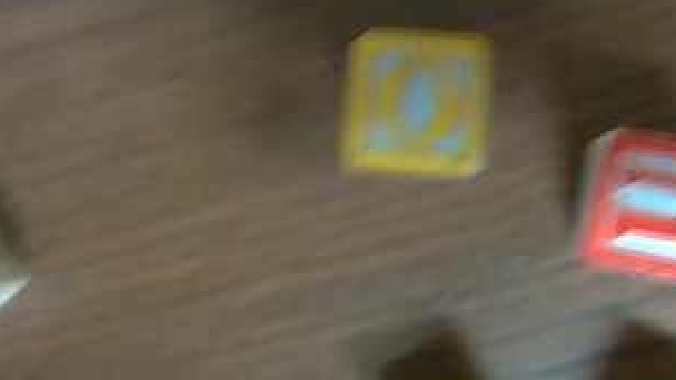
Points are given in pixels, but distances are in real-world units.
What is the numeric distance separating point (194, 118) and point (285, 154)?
28 millimetres

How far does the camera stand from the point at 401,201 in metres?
0.198

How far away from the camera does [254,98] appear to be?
0.208 metres

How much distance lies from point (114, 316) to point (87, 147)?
0.159 feet

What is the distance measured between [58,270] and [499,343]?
5.02 inches

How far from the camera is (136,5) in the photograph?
215 mm

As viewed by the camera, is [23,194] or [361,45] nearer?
[361,45]

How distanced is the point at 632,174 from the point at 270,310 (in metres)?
0.106

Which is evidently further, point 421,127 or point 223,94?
point 223,94

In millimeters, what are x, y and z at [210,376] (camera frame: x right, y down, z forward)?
(-35, 53, 212)

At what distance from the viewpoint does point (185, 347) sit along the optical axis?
21.4 centimetres

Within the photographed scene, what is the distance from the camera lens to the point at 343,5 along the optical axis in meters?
0.201

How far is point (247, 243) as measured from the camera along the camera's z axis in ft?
0.685

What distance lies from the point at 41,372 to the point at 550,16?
0.177 m

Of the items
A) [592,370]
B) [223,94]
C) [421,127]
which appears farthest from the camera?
[223,94]

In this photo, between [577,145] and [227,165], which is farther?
[227,165]

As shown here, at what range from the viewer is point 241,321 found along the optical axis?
0.688 feet

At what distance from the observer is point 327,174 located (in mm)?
203

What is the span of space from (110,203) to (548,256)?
0.124m

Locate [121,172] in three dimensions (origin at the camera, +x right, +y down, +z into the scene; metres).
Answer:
(-0.060, -0.005, 0.217)

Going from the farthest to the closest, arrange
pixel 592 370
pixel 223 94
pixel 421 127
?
1. pixel 223 94
2. pixel 592 370
3. pixel 421 127

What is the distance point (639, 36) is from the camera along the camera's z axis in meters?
0.183

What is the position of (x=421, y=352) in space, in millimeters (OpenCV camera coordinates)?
(23, 45, 198)
